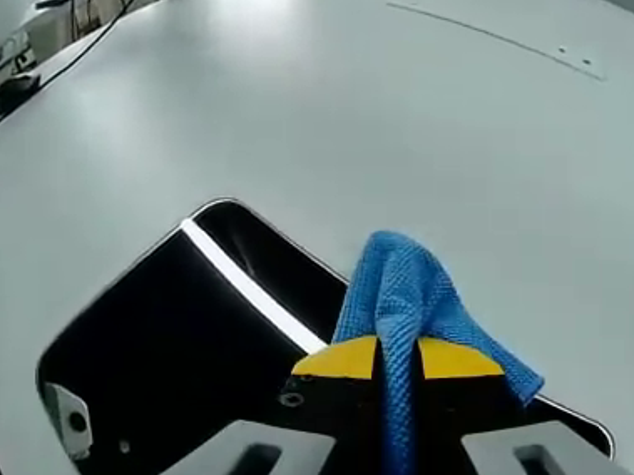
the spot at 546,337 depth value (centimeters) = 12.6
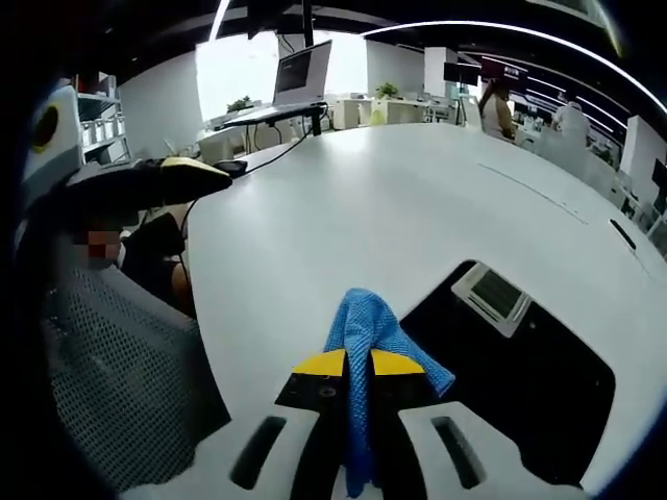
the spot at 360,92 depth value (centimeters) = 405.1
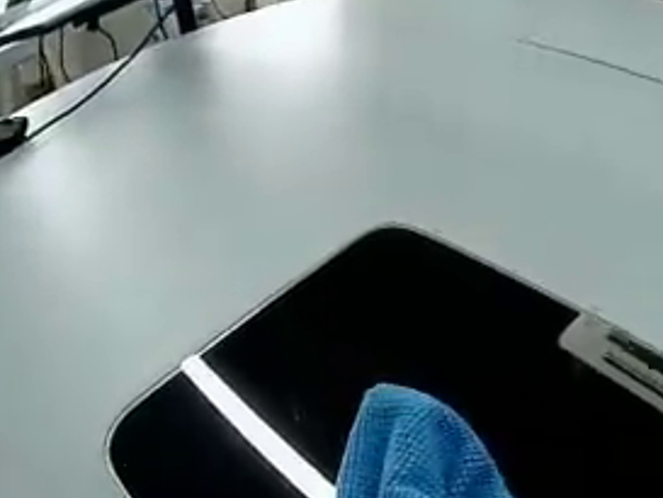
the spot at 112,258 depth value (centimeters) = 25.5
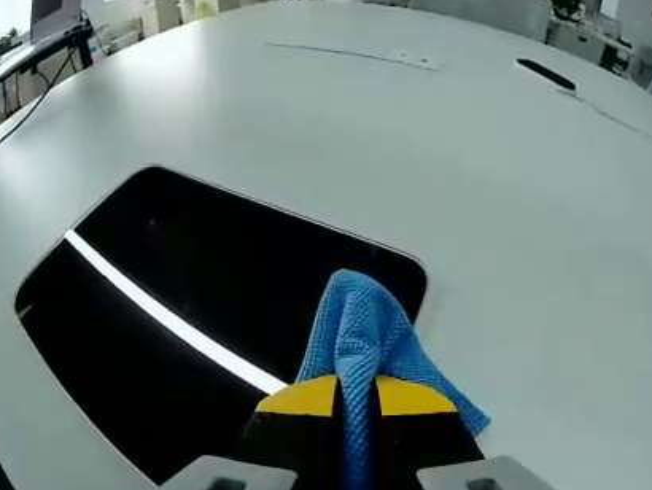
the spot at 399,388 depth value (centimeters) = 9.7
